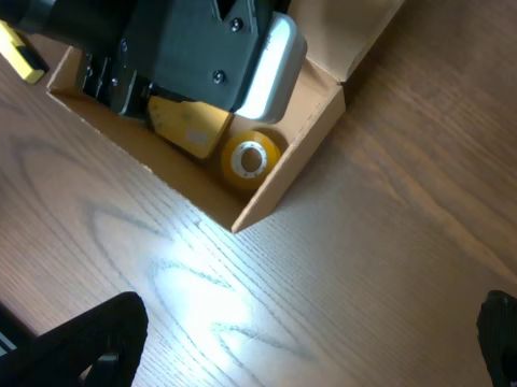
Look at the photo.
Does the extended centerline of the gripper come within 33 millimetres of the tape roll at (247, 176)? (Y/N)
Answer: N
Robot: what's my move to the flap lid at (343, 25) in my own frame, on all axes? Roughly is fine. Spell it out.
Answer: right twenty-three millimetres, up seventy-six millimetres, forward one hundred eighty-seven millimetres
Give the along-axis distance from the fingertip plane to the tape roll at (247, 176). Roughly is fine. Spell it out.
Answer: two hundred forty-two millimetres
